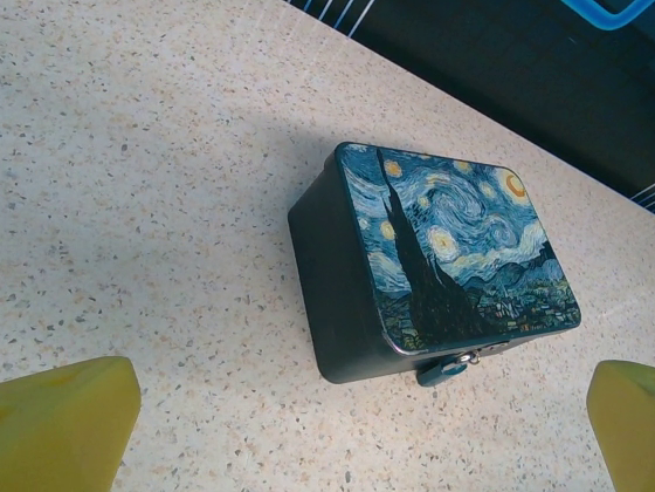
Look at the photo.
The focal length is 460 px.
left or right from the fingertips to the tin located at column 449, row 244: Right
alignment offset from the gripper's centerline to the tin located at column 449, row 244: 5.3 cm to the right; 6.9 cm down
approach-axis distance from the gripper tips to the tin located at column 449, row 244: 17.2 cm
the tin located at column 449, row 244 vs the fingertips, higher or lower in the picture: Higher
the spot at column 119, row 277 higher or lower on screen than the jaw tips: Higher
